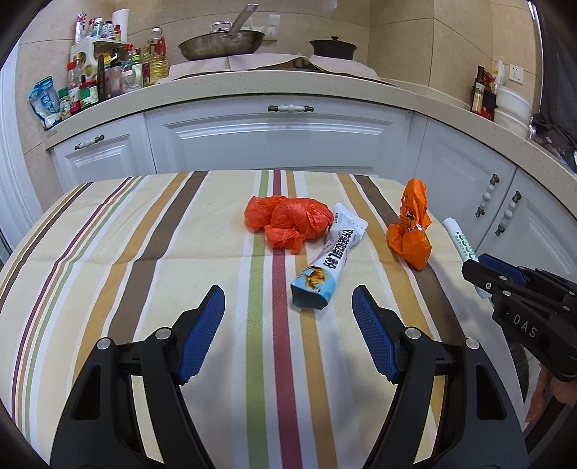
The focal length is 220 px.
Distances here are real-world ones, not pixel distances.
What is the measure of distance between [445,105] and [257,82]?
0.500 m

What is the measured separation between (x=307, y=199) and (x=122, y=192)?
336 millimetres

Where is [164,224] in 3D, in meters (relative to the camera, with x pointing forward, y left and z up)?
(0.246, 0.155, 0.011)

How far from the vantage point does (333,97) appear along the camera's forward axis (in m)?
0.509

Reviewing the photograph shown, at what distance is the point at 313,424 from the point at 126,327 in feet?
0.531

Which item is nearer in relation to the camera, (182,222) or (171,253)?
(171,253)

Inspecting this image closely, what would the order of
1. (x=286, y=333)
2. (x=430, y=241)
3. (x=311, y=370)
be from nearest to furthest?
(x=311, y=370)
(x=286, y=333)
(x=430, y=241)

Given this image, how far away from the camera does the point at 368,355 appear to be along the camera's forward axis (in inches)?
5.42

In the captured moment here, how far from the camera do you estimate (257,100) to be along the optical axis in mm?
481

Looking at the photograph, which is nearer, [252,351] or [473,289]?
[252,351]

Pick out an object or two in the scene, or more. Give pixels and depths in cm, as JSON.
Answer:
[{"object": "striped cloth", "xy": [108, 252], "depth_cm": 20.0}]

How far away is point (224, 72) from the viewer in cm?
41.0

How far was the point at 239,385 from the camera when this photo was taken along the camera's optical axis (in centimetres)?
11.9

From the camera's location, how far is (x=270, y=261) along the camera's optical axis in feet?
0.682

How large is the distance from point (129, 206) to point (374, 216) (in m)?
0.357

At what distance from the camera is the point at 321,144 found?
59.6 centimetres

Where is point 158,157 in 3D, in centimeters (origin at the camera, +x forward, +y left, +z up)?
(51.9, 36.5, 21.1)

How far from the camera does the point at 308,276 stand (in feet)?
0.512
